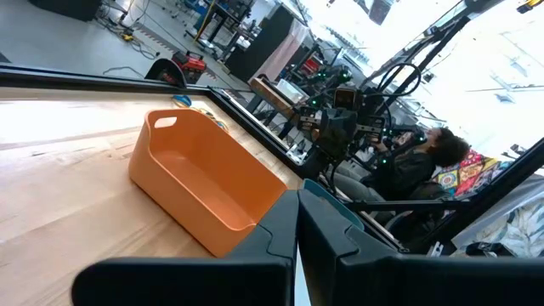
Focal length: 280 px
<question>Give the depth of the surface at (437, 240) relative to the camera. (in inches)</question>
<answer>28.8</answer>
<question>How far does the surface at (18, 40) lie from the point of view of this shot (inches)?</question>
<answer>82.7</answer>
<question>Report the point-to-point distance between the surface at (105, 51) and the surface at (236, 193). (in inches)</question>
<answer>130.7</answer>
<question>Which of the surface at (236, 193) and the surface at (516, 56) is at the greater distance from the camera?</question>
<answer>surface at (516, 56)</answer>
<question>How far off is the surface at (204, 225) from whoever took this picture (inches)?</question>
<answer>12.1</answer>
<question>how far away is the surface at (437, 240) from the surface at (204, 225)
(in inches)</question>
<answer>27.0</answer>
